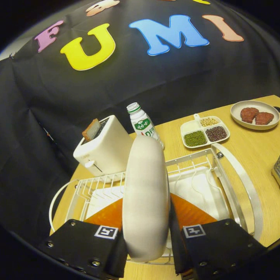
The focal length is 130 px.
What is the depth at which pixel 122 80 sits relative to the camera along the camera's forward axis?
58.6 cm

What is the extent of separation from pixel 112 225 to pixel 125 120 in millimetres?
667

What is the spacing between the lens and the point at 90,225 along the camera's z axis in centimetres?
6.5

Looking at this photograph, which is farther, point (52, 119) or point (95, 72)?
point (52, 119)

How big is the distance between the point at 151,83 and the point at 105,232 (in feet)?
2.166

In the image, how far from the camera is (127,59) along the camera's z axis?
52.1 centimetres

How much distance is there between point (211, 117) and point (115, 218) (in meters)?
0.477

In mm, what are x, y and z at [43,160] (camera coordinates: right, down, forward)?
(-703, 153, 719)

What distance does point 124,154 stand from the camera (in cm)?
37.1

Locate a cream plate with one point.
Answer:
(145, 194)

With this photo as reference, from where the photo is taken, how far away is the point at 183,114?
2.148ft

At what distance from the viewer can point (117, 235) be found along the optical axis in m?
0.062

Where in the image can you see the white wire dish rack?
[199, 171]

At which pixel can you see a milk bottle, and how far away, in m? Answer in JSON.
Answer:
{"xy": [143, 124], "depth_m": 0.352}

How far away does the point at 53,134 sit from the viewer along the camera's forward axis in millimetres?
803

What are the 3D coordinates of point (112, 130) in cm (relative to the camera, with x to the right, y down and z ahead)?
(-8.1, -3.2, 36.4)

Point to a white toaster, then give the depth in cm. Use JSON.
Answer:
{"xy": [104, 149], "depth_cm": 32.1}

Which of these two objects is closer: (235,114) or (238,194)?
(238,194)

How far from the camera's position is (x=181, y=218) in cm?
7.9

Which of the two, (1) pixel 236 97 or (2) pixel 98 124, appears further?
(1) pixel 236 97

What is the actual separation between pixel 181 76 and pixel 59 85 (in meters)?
0.707
